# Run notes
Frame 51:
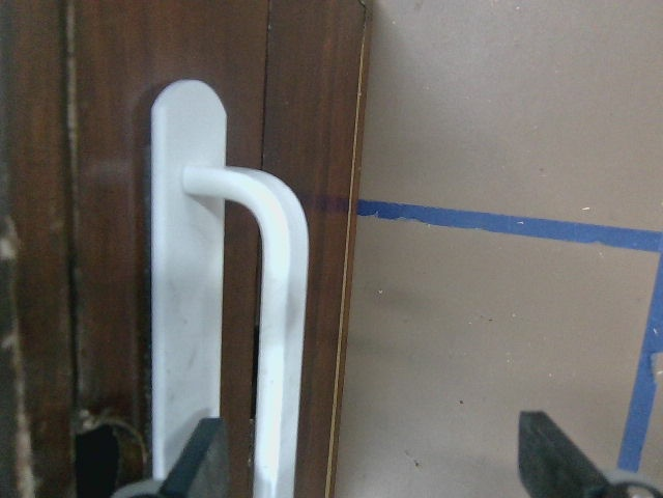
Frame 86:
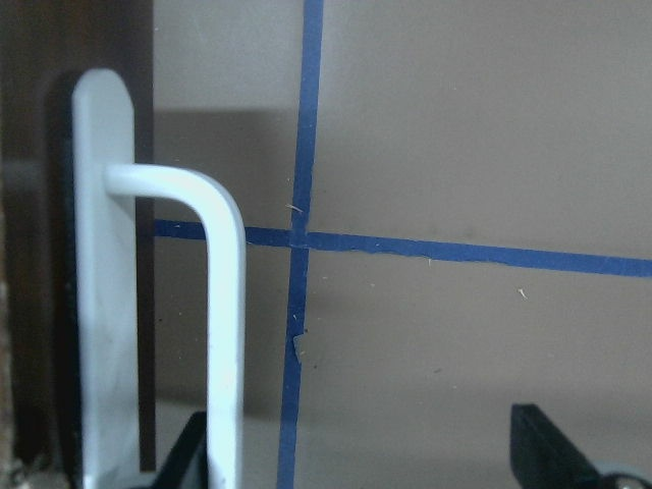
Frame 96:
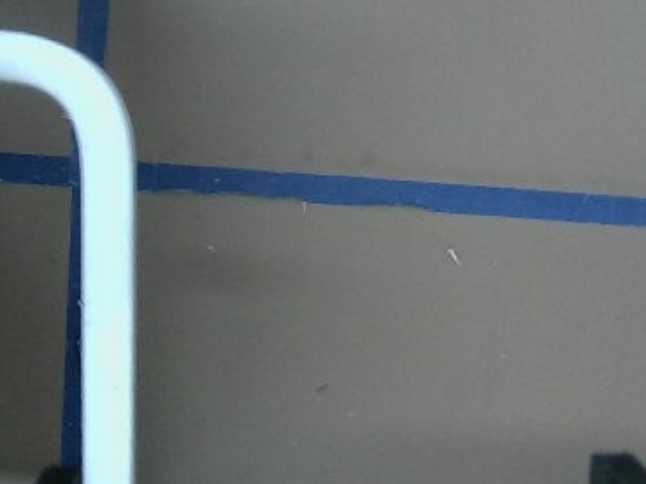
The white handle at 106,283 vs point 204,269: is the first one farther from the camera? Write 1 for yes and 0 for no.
0
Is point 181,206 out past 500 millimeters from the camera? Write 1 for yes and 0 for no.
0
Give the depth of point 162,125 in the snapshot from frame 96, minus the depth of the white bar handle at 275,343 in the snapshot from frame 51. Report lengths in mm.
139 millimeters
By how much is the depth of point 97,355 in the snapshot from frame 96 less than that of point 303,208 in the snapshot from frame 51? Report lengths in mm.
82 millimeters
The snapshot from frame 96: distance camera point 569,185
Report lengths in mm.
272 millimeters
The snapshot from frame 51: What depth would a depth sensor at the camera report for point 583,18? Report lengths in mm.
226 millimeters
